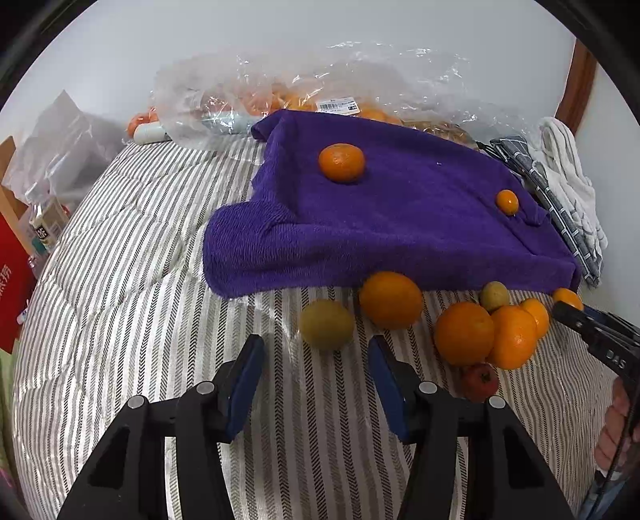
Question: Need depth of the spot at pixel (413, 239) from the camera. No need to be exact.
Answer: Estimated at 5 inches.

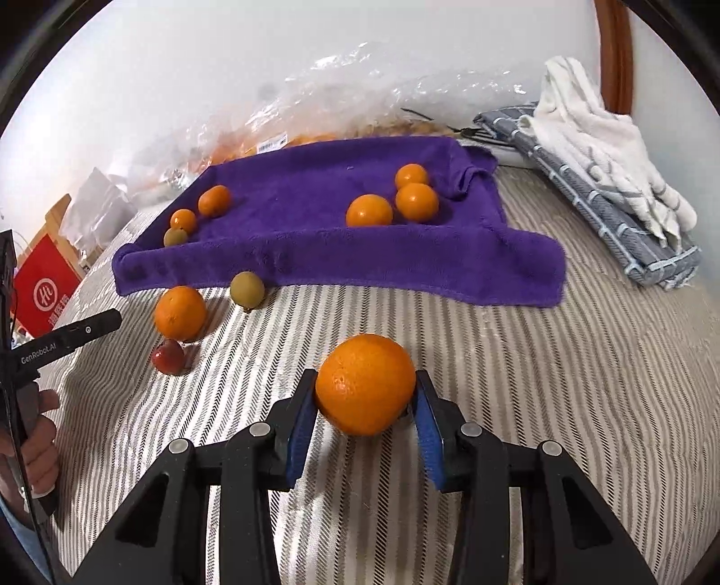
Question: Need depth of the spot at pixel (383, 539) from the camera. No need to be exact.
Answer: Estimated at 3 inches.

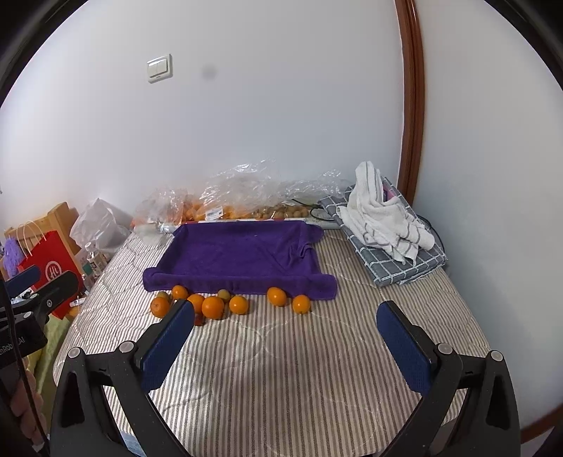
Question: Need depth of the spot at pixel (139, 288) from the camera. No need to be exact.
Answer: Estimated at 16 inches.

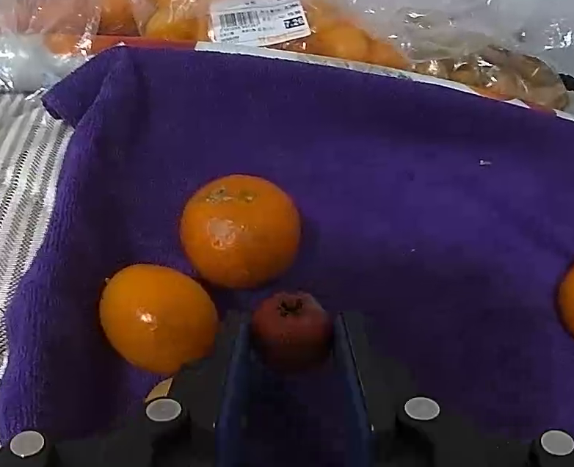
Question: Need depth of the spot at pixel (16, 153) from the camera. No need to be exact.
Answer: Estimated at 7 inches.

